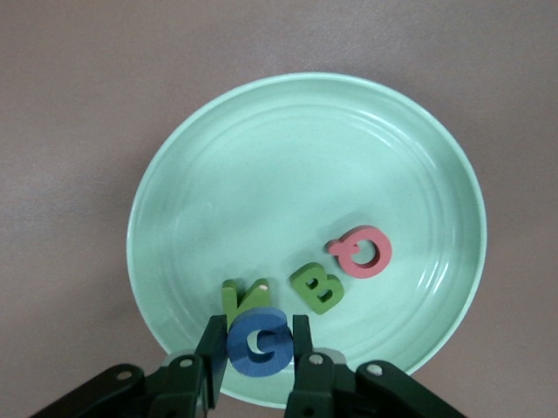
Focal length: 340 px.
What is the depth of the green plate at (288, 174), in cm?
18.2
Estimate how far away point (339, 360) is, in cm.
13.9
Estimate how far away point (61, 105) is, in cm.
18.2
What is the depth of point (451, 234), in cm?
19.7
